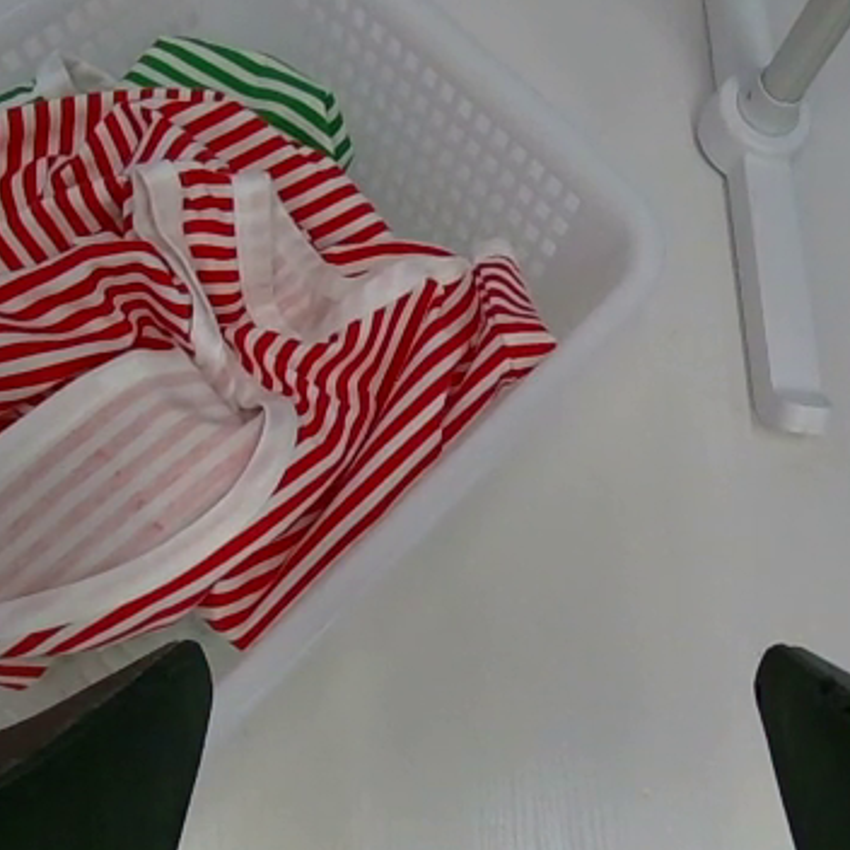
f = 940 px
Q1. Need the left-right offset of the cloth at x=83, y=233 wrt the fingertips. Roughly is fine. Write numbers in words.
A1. six inches left

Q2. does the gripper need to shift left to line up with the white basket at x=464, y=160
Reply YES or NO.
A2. YES

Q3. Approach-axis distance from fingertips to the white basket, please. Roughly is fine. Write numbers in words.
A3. twelve inches

